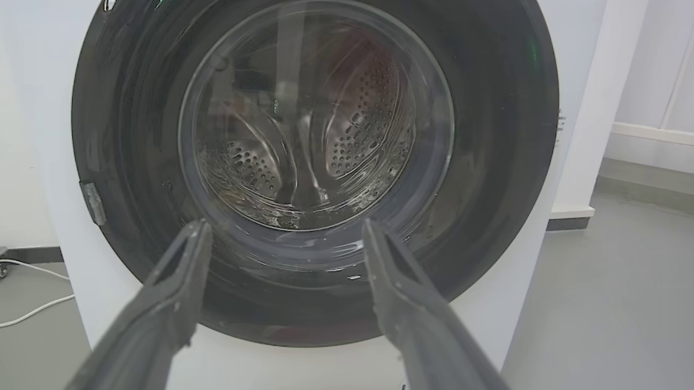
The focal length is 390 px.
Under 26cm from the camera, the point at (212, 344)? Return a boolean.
false
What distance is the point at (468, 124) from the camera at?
44.3cm
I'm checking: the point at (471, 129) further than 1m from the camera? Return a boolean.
false
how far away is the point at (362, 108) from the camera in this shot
47.8cm
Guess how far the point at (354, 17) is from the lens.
39.8cm
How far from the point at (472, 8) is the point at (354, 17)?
10.9cm
